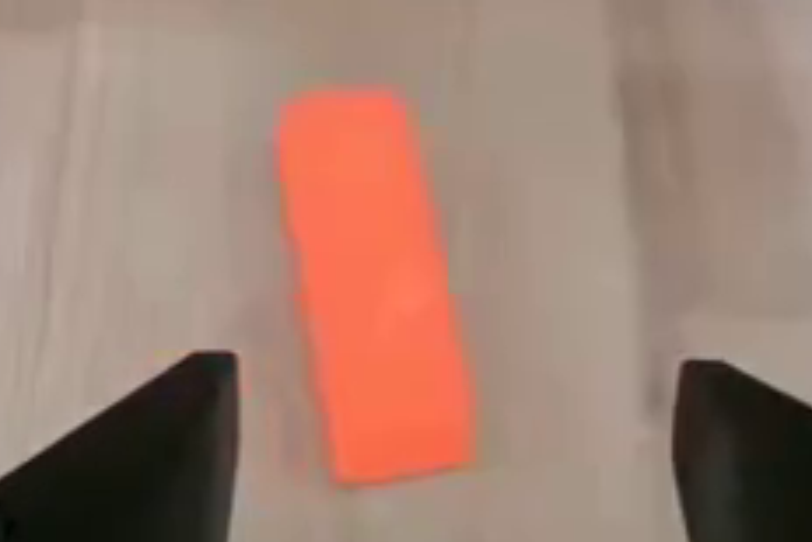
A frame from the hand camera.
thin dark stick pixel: thin dark stick not visible
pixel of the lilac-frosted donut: not visible
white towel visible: no
